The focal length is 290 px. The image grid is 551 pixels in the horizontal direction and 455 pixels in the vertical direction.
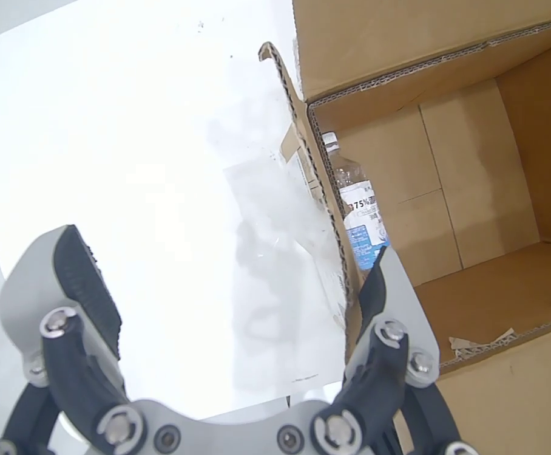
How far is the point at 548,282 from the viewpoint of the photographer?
309 mm

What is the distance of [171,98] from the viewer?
36.4 cm

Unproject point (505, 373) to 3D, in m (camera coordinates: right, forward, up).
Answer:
(0.175, 0.231, -0.111)

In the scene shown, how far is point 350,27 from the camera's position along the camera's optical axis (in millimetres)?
188

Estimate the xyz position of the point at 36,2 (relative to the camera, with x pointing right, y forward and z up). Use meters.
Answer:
(-0.837, 0.874, 0.806)

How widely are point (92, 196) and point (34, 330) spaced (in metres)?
0.347

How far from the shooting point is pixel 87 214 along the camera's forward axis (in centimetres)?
35.8

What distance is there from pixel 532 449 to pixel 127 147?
1.619 ft

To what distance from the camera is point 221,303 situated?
15.14 inches

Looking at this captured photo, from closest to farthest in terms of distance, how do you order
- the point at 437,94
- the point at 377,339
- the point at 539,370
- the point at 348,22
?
the point at 377,339
the point at 348,22
the point at 539,370
the point at 437,94

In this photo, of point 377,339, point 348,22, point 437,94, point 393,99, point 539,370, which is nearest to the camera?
point 377,339

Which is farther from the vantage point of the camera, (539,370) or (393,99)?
(393,99)

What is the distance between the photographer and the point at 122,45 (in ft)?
1.155

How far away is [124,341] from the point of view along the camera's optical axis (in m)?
0.372

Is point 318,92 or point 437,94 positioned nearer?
point 318,92

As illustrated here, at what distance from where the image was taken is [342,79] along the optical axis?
0.681 ft

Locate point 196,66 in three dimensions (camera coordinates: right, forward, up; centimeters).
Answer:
(-10.2, 36.5, 20.9)

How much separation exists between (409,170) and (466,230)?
109 mm

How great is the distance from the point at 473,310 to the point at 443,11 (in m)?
0.263

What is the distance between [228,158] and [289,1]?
8.46 inches

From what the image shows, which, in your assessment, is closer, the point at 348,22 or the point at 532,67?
the point at 348,22

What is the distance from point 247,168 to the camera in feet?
1.245

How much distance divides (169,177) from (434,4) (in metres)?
0.308
